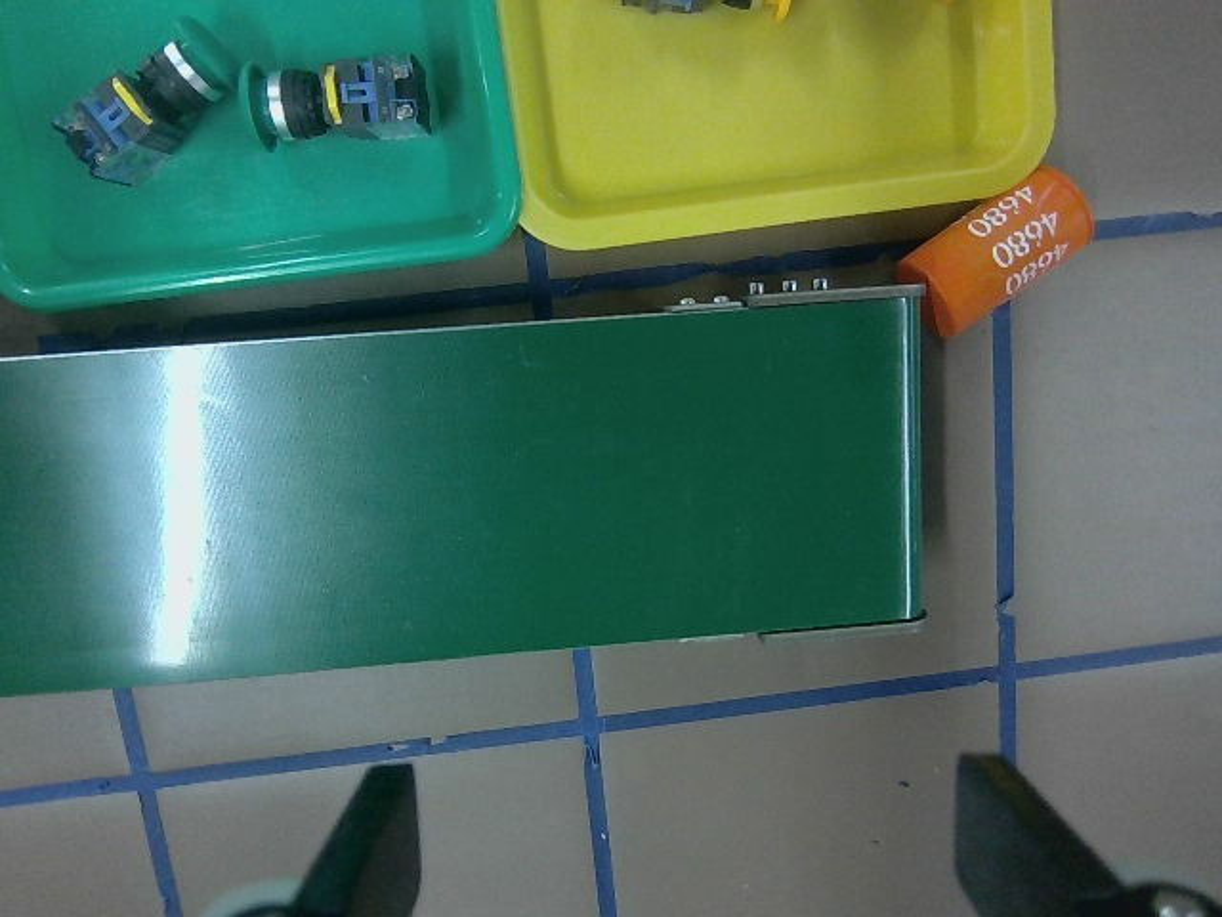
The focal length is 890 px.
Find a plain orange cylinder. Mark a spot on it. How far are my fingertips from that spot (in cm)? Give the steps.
Where the fingertips would meet: at (680, 778), depth ≈ 16.0 cm
Plain orange cylinder: at (1033, 228), depth ≈ 41.7 cm
Ahead = object depth - fingertip depth = 41.7 - 16.0 = 25.7 cm
Right of the fingertips ≈ 18.5 cm
Down from the fingertips ≈ -16.6 cm
Total distance = √(ahead² + right² + down²) = √(25.7² + 18.5² + (-16.6)²) = 35.8 cm
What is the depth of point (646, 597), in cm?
40.4
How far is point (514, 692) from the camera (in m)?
0.486
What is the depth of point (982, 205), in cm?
42.8
